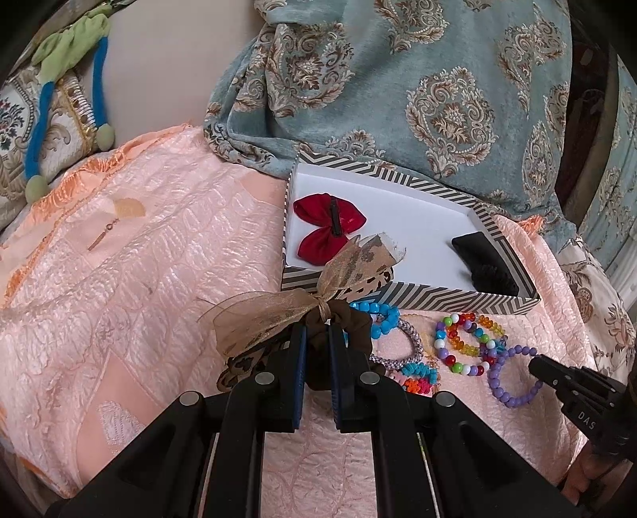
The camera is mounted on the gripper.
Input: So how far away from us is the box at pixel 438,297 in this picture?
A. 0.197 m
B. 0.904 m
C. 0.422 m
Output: A
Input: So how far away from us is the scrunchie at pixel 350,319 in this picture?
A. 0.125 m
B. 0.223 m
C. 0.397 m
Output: A
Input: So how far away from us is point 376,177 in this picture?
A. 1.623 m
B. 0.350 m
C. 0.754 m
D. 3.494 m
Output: B
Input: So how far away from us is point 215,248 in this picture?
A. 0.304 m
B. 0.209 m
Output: B
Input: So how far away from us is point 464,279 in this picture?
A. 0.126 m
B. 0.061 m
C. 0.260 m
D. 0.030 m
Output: C
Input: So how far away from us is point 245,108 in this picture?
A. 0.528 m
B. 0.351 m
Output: B
